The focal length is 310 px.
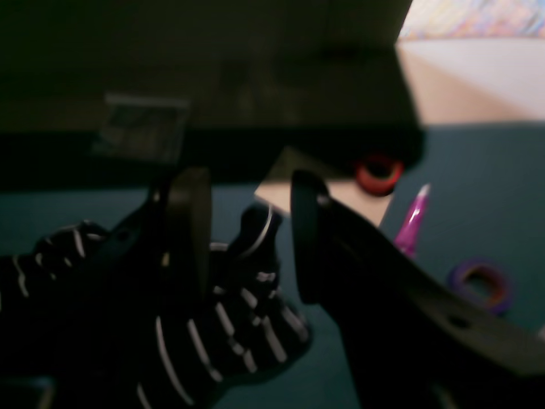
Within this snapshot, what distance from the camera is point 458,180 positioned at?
1.190 feet

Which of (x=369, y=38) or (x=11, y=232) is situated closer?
(x=11, y=232)

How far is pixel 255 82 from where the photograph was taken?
0.418 m

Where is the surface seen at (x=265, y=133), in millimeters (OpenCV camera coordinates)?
(-10, -87, 383)

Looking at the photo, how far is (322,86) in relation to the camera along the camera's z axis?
16.47 inches

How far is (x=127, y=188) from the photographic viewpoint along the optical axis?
1.117ft

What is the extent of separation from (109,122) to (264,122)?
0.195m

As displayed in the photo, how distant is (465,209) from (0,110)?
22.67 inches

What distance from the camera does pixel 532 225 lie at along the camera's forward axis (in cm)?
34.4

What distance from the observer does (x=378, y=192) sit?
35.0 centimetres

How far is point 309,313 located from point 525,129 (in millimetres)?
345

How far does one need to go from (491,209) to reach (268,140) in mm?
254

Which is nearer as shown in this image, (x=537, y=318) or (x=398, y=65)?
(x=537, y=318)

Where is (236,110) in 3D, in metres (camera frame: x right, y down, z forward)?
(-0.047, -0.120, 0.396)

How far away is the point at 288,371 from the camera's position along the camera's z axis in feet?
0.899

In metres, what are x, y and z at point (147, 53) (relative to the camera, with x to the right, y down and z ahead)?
(-0.167, -0.202, 0.403)

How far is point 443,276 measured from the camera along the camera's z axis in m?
0.316

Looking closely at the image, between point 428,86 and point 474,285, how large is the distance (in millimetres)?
257

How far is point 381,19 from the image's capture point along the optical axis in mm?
409

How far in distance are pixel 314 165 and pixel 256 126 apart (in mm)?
88
